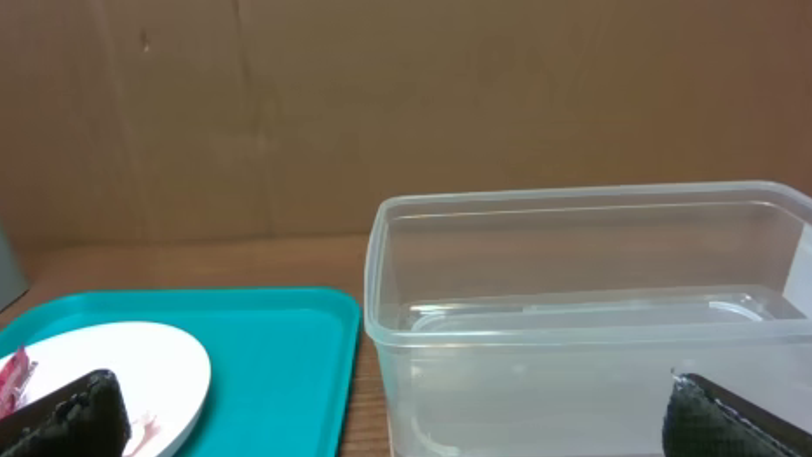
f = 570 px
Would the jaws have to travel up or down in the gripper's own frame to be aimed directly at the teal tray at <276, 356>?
Shift down.
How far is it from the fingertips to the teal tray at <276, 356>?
369 millimetres from the fingertips.
